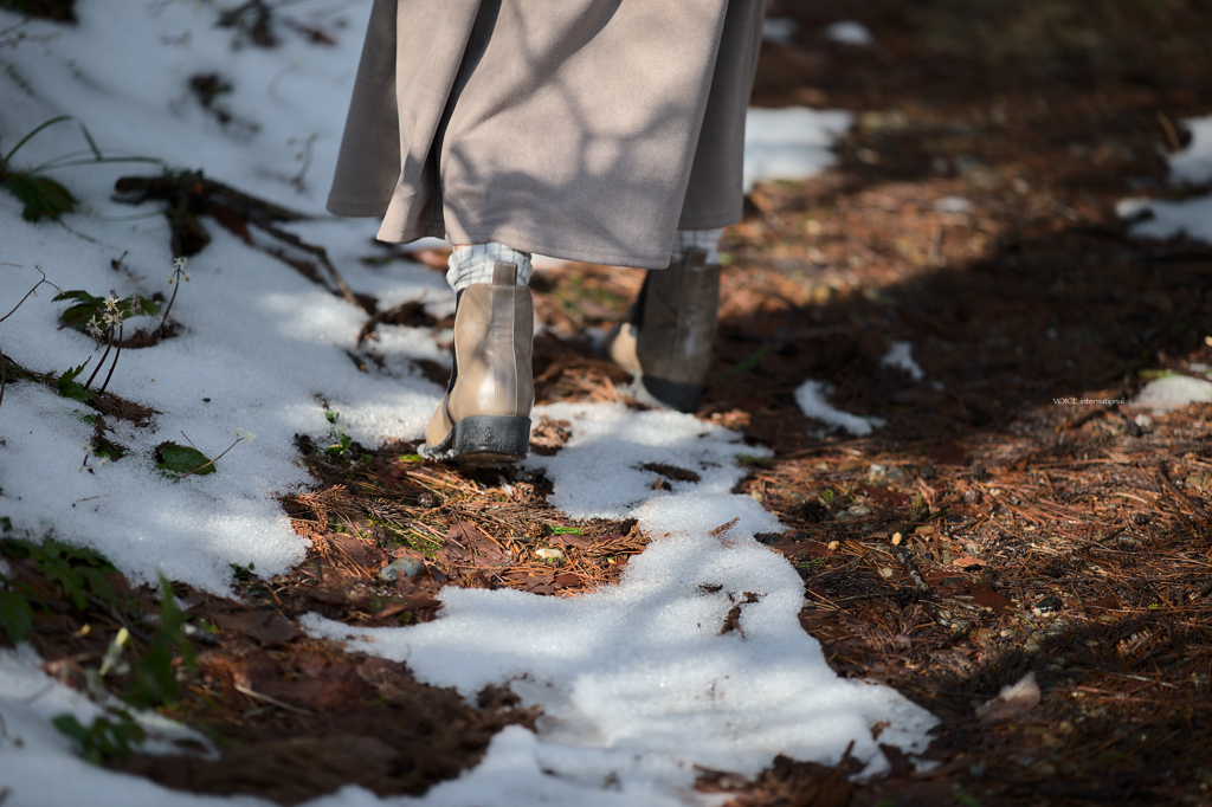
the spot at pixel column 690, row 252/the boot sole at pixel column 484, row 441 closer to camera:
The boot sole at pixel column 484, row 441.
the plaid sock at pixel column 484, row 264 camera range:
94.9 centimetres.
nearer the camera, the spot at pixel column 496, row 535 or the spot at pixel column 871, row 671:
The spot at pixel column 871, row 671.
the beige ankle boot at pixel column 489, row 376 camera range:
93.9 centimetres.
measured depth of the spot at pixel column 483, row 486:
99.1 centimetres.
